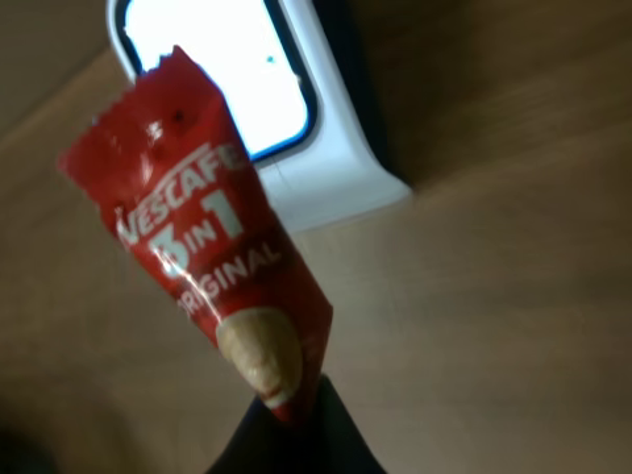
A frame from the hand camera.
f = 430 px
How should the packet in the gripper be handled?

Hold it gently but securely by one end, without squeezing hard enough to tear or burst it.

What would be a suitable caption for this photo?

A red coffee sachet held in a gripper in front of a white device with a glowing screen.

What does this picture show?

A gripper holds a red Nescafe 3 in 1 Original sachet above a brown wood-look surface, with a white device with a bright screen behind it.

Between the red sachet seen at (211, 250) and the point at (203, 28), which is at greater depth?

the point at (203, 28)

